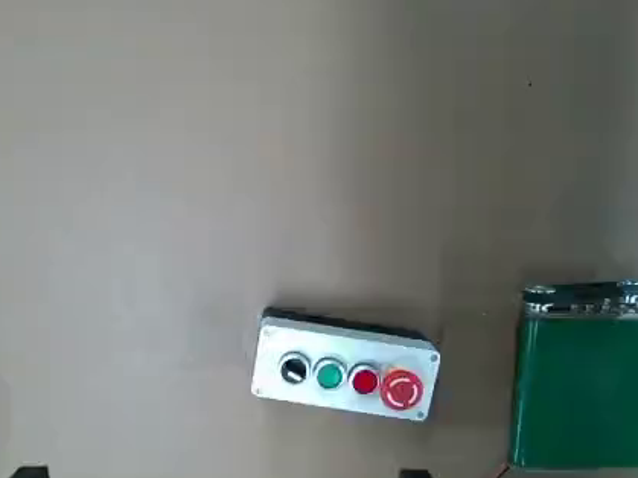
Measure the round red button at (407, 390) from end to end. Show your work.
Physical size ≈ 3.7 cm
Edge pixels: (381, 390), (422, 390)
Size in the image = 422 − 381 = 41 px
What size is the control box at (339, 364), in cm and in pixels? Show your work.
Physical size ≈ 17.0 cm
Edge pixels: (256, 351), (435, 379)
Size in the image = √((435 − 256)² + (379 − 351)²) = 181 px
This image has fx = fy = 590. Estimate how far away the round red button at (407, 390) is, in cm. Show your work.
Depth = focal length × physical size / size in the image = 590 × 3.7 / 41 = 53.2 cm
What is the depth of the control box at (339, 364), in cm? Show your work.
Depth = focal length × physical size / size in the image = 590 × 17.0 / 181 = 55.4 cm
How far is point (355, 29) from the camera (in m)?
0.554
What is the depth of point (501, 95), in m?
0.564
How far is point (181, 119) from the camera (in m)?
0.573
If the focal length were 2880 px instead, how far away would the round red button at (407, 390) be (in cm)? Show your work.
Depth = focal length × physical size / size in the image = 2880 × 3.7 / 41 = 259.9 cm
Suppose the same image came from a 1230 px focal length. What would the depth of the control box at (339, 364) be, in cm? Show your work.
Depth = focal length × physical size / size in the image = 1230 × 17.0 / 181 = 115.5 cm
